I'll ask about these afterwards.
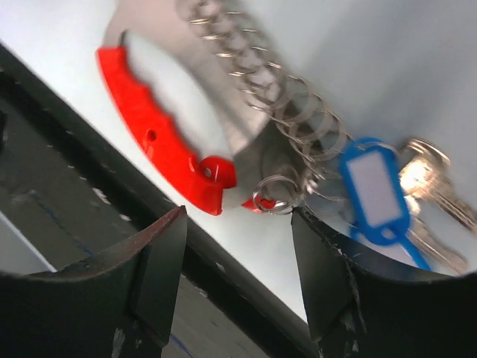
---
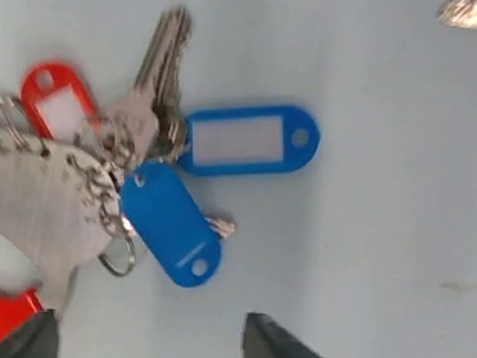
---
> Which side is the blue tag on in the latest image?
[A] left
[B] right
A
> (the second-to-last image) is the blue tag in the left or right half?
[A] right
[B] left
A
